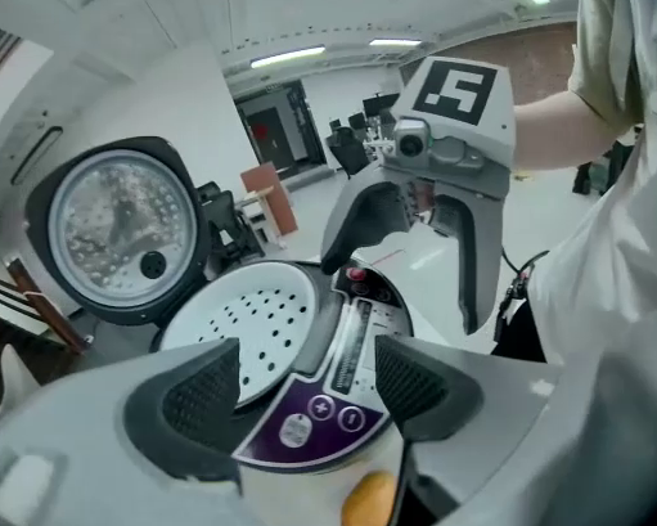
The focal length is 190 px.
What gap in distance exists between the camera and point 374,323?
159mm

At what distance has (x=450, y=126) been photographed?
0.11 m

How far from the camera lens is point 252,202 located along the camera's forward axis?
6.518ft

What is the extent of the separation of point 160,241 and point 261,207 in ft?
6.37

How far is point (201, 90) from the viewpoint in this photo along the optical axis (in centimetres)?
144.2

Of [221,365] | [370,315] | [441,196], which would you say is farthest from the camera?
[370,315]

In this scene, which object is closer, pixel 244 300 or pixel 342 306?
pixel 342 306

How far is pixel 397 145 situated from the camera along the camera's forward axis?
5.09 inches

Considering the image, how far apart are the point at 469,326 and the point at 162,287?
389mm

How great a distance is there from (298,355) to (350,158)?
1.99 m

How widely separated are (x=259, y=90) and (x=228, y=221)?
3.57 m

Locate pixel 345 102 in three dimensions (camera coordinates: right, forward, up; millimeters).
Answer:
(532, 3954, 4015)

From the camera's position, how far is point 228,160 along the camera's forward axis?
2.00 m

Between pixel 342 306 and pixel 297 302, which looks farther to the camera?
pixel 297 302

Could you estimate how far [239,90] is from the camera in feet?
8.90

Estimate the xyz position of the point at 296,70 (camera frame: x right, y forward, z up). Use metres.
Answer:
(-0.550, 2.872, 4.010)

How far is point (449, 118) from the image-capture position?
0.341ft

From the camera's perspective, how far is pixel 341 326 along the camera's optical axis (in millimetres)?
156

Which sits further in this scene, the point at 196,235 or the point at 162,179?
the point at 196,235

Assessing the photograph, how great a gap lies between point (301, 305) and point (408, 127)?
0.25m

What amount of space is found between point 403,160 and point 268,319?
0.846ft

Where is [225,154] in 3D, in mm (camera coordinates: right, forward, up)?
(-1253, 1959, 1333)

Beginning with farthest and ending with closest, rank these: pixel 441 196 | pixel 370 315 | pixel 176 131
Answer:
pixel 176 131 > pixel 370 315 > pixel 441 196
